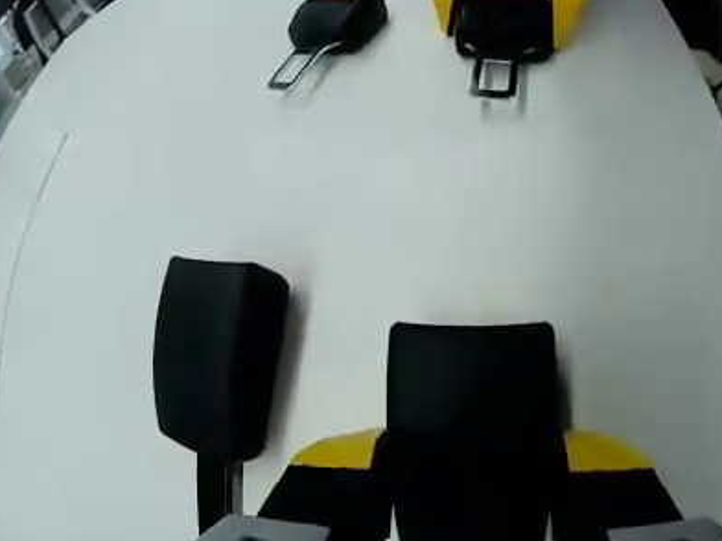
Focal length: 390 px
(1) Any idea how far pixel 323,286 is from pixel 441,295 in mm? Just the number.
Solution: 48
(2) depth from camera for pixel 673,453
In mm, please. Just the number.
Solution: 95
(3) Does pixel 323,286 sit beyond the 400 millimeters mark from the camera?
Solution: No
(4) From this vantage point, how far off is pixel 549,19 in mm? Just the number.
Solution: 154
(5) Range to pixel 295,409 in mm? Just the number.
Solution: 145
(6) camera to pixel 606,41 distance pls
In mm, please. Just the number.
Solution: 162
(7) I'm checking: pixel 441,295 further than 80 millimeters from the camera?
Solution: Yes
